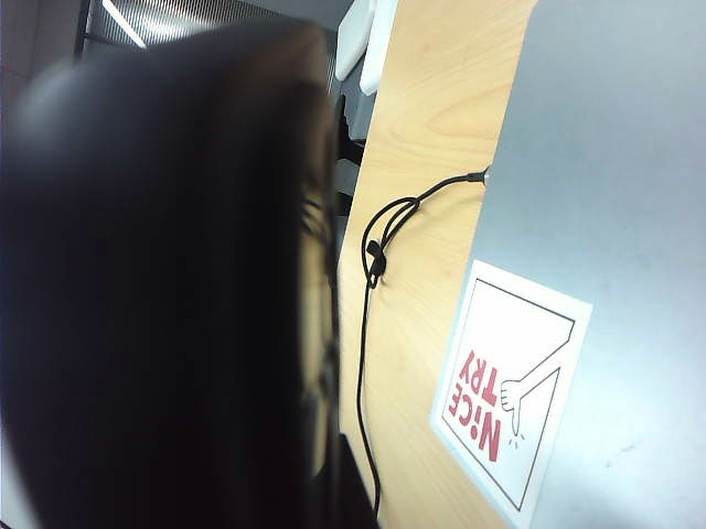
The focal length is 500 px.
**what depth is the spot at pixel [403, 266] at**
42.2 cm.

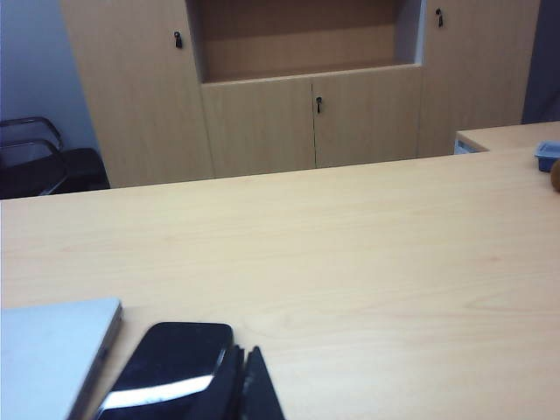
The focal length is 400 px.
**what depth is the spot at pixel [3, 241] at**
57.4 cm.

